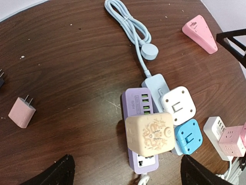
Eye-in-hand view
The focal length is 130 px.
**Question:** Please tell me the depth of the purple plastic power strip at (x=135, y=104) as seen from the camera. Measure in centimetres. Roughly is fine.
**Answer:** approx. 23 cm

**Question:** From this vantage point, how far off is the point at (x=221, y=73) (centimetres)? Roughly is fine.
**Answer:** approx. 36 cm

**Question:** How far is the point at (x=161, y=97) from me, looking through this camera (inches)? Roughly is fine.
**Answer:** approx. 10 in

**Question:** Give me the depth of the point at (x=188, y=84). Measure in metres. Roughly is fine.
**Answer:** approx. 0.31 m

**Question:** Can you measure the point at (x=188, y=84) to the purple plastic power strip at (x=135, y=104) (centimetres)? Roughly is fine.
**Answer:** approx. 17 cm

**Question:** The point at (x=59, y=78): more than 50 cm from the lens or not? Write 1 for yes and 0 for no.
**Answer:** 0

